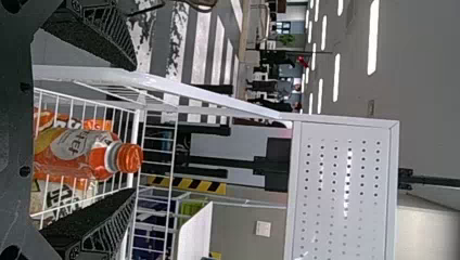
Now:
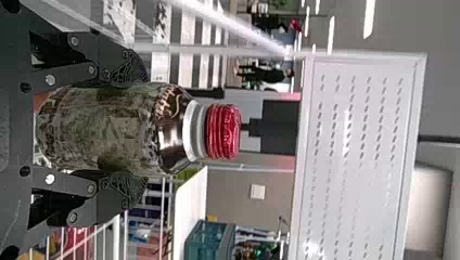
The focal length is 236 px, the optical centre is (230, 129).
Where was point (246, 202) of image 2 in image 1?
[252, 239]
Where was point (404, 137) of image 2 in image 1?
[384, 192]
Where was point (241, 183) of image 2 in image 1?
[246, 219]
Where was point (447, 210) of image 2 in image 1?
out of view
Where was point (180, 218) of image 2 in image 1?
[183, 254]
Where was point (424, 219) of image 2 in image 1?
out of view
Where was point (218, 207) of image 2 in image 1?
[223, 244]
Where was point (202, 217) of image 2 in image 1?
[205, 254]
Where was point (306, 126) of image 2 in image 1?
[295, 179]
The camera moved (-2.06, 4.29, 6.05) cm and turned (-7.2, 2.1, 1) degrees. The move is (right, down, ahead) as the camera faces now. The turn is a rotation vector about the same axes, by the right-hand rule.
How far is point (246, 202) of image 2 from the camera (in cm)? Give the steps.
In image 1: (252, 239)
Lens distortion: small
Corrected for the turn = (252, 239) rotated by (7.2, -2.1, -1) degrees = (244, 204)
Parallax in x = 244 - 246 = -2 px, too small to triangulate
Depth by eye ≈ 212.9 cm
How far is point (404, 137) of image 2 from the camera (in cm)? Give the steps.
In image 1: (384, 192)
Lens distortion: small
Corrected for the turn = (384, 192) rotated by (7.2, -2.1, -1) degrees = (369, 158)
Parallax in x = 369 - 404 = -35 px
Pixels from centre = 369 - 230 = 139 px
Depth = (focal length × move right - pixels from centre × move ahead) / parallax = (236 × (-2.06) - 139 × 6.05) / (-35) = (-486.16 - 840.95) / (-35) = -1327.11 / (-35) = 37.9 cm
